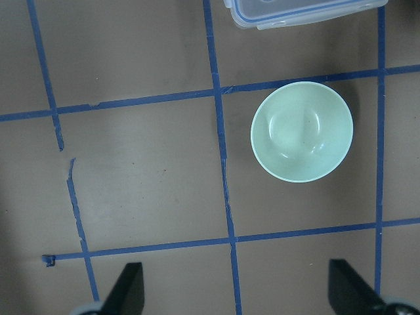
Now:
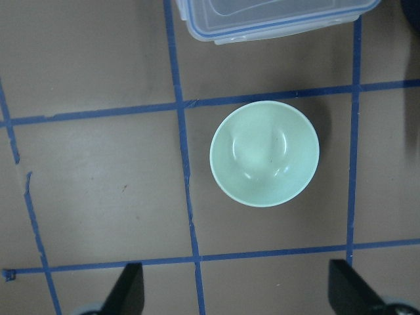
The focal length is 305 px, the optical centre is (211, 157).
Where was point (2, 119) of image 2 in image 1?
[48, 108]
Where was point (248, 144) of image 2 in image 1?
[281, 127]
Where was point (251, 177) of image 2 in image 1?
[287, 156]
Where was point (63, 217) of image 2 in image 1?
[105, 202]
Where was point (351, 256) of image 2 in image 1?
[380, 233]
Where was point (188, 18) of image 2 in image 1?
[233, 4]
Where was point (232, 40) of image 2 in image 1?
[273, 25]
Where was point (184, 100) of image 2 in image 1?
[221, 86]
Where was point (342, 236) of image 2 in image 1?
[372, 214]
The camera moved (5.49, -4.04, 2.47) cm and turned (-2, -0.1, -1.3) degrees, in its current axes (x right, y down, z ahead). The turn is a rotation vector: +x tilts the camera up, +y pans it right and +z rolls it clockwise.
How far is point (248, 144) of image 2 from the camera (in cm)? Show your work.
Match in image 1: (281, 127)
Lens distortion: small
Without the rotation = (281, 127) rotated by (2, 0.1, 1.3) degrees = (283, 118)
Parallax in x = 283 - 248 = 35 px
Pixels from centre = 283 - 211 = 72 px
Depth = (focal length * move right - pixels from centre * move ahead) / parallax = (305 * 5.49 - 72 * 2.47) / 35 = (1674.45 - 177.84) / 35 = 1496.61 / 35 = 42.8 cm
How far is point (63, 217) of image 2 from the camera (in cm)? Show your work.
Match in image 1: (105, 202)
Lens distortion: small
Without the rotation = (105, 202) rotated by (2, 0.1, 1.3) degrees = (105, 189)
Parallax in x = 105 - 63 = 42 px
Pixels from centre = 105 - 211 = -106 px
Depth = (focal length * move right - pixels from centre * move ahead) / parallax = (305 * 5.49 - (-106) * 2.47) / 42 = (1674.45 - (-261.82)) / 42 = 1936.27 / 42 = 46.1 cm
